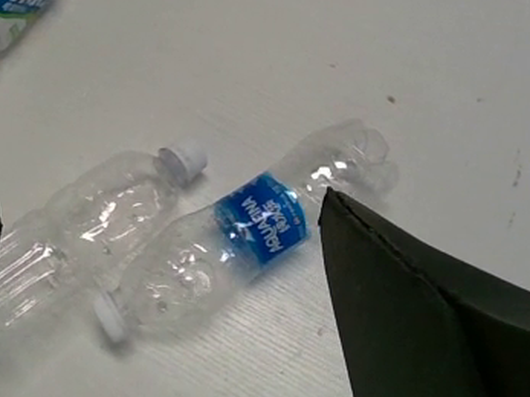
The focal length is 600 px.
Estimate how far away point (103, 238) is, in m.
0.440
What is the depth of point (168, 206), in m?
0.453
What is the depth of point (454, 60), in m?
0.505
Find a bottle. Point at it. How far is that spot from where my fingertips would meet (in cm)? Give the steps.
Where the fingertips would meet: at (158, 205), depth ~ 14.9 cm
Bottle: at (180, 278), depth ~ 43.0 cm
Forward = object depth - fingertip depth = 43.0 - 14.9 = 28.1 cm
Right of the fingertips ~ 0.4 cm
Down from the fingertips ~ 8.4 cm
Total distance = sqrt(forward**2 + right**2 + down**2) = sqrt(28.1**2 + 0.4**2 + 8.4**2) = 29.3 cm
